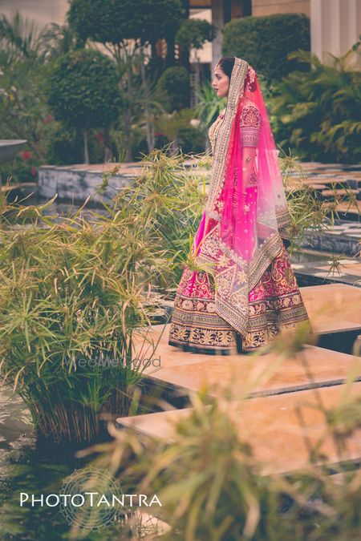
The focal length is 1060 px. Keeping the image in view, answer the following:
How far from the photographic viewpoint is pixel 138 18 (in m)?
15.8

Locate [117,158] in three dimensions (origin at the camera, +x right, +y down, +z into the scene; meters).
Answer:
(-1.03, -1.84, 17.47)

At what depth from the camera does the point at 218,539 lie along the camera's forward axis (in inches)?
86.2

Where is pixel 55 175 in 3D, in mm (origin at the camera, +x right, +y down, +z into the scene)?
(-1776, -1348, 15156)

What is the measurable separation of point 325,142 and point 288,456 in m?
11.1

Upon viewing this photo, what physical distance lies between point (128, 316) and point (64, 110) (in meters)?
11.5

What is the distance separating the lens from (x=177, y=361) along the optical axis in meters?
5.31

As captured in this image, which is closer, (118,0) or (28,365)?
(28,365)

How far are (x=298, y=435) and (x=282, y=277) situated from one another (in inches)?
62.8

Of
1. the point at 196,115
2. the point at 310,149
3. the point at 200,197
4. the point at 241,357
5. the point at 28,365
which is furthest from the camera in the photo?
the point at 196,115

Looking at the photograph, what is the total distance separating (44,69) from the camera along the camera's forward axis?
16469mm

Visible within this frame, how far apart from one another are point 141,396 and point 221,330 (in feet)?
1.89

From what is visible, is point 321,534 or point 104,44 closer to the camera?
point 321,534

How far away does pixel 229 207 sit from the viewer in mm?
5402

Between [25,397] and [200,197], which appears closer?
[25,397]

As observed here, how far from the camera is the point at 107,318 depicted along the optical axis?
4.40 metres

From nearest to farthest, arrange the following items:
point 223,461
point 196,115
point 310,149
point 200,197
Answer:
point 223,461 < point 200,197 < point 310,149 < point 196,115

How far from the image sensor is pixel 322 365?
5.12m

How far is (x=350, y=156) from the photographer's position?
46.8 feet

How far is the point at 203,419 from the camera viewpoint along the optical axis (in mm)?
2209

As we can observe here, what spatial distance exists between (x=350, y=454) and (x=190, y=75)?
16254mm

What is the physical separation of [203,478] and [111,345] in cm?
251

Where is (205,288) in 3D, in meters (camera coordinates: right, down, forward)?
(0.13, 0.09, 5.45)
